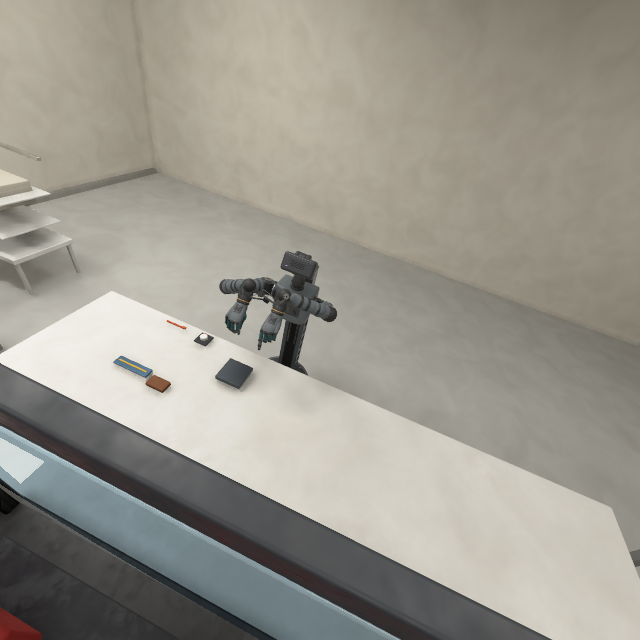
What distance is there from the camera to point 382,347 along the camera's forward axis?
314.5 cm

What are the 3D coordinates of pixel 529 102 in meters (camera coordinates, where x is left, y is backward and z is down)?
(-2.325, -3.276, -2.414)

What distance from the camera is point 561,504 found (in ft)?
4.645

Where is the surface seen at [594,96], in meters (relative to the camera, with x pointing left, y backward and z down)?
(-2.873, -3.090, -2.340)

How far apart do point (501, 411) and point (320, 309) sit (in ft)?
8.059

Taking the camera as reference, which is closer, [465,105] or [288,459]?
[288,459]

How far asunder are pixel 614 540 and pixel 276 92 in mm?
5290

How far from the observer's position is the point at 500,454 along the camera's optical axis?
2.467 metres

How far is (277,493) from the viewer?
1194 millimetres

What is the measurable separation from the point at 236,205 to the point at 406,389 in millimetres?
4113

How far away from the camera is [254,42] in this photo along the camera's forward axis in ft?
12.485

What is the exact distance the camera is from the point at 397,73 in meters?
3.509

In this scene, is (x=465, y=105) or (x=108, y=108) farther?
(x=108, y=108)

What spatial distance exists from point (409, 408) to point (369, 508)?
4.979ft

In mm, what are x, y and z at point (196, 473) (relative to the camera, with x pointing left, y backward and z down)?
(124, -297, 154)

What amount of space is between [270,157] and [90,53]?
2.475m

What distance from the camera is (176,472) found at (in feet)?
0.964

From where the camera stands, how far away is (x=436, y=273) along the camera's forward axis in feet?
15.483

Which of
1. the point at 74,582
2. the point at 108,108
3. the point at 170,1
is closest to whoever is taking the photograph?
the point at 74,582

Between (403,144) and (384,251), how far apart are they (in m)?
1.510

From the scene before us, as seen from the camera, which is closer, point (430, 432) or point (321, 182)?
point (430, 432)

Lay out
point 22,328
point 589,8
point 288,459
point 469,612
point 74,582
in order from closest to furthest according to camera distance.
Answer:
point 469,612 → point 74,582 → point 288,459 → point 22,328 → point 589,8

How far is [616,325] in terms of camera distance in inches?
168.25
